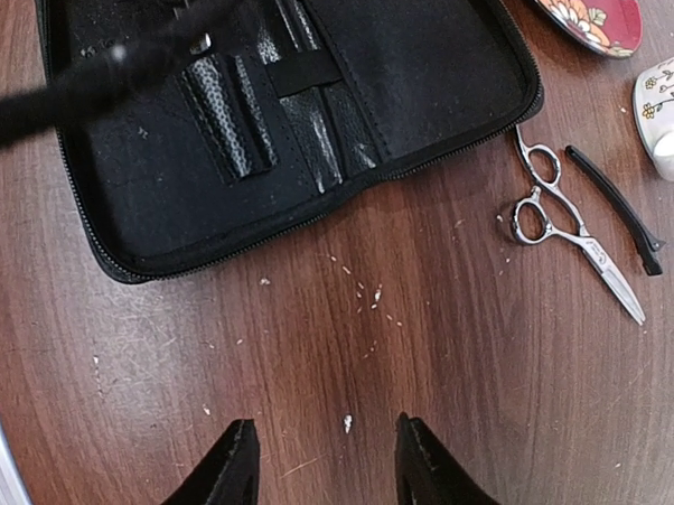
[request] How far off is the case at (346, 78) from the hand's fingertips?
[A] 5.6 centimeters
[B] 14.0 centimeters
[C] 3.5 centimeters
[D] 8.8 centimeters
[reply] B
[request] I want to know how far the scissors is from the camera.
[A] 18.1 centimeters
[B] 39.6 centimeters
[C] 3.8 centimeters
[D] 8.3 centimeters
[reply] A
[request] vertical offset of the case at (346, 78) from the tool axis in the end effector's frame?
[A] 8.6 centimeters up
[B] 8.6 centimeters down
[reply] A
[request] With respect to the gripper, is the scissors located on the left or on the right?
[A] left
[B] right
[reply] B
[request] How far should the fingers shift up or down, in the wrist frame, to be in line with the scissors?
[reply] 0.6 centimeters up
